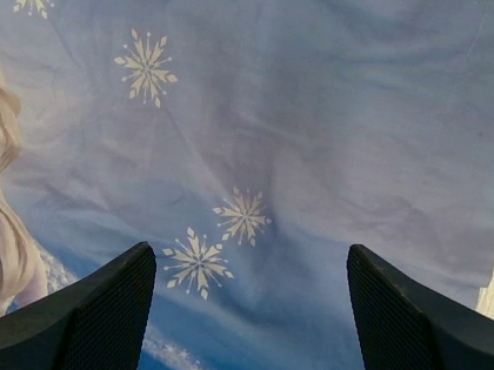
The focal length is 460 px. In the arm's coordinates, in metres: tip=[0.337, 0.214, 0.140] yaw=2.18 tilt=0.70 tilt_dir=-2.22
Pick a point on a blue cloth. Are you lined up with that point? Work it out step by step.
Blue cloth: at (345, 80)
Spot straight below the gripper: (304, 186)
Error right in the image: about 0.020 m
Error up in the image: about 0.058 m
Image right, in the arm's axes = (cos(yaw), sin(yaw)) = (cos(2.18), sin(2.18)) = (-0.572, 0.820)
Image up, in the arm's axes = (-sin(yaw), cos(yaw)) = (-0.820, -0.572)
Move = error right * image right + error up * image up = 0.020 * (-0.572, 0.820) + 0.058 * (-0.820, -0.572) = (-0.059, -0.017) m
Goal = tip + move = (0.337, 0.214) + (-0.059, -0.017) = (0.278, 0.197) m
Distance to move = sqrt((-0.059)^2 + (-0.017)^2) = 0.061 m
Lined up (within 0.02 m)? 0.061 >= 0.02, so no
